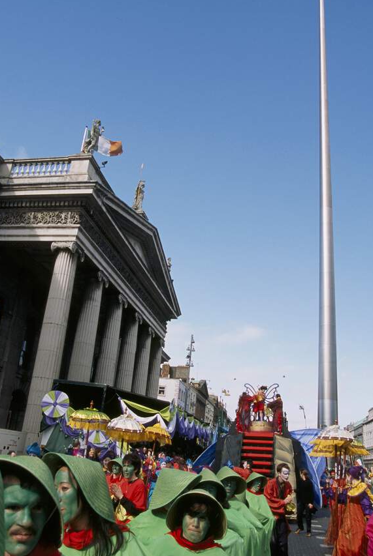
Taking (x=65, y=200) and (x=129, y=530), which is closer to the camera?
(x=129, y=530)

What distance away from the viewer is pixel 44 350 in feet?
72.0

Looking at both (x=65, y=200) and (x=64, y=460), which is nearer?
(x=64, y=460)

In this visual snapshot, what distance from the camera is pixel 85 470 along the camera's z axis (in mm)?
2876

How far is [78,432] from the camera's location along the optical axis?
57.9 feet

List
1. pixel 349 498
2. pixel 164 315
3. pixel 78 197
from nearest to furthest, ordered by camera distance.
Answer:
pixel 349 498 < pixel 78 197 < pixel 164 315

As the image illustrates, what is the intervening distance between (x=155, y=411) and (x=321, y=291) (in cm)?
1791

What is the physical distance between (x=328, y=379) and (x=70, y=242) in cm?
1745

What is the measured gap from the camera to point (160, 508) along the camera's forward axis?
13.5 feet

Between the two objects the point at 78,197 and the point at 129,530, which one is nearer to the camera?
the point at 129,530

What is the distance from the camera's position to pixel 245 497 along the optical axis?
8.34 meters

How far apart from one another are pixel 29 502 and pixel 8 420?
28.5 m

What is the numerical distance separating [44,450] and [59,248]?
33.5 ft

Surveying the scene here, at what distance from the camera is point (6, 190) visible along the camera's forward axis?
2452cm

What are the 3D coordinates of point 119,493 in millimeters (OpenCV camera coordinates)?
(-933, 2975, 6847)

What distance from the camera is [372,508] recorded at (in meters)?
10.6

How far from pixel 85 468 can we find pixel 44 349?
65.7 feet

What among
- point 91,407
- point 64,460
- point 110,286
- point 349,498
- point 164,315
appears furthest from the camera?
point 164,315

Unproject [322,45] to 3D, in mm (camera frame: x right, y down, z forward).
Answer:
(10515, -18106, 38154)

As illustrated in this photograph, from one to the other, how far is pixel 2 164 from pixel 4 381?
460 inches

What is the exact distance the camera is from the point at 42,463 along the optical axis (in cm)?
227

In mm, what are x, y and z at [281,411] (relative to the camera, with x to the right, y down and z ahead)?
(4093, 5763, 21653)

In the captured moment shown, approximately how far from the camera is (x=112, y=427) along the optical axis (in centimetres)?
1506
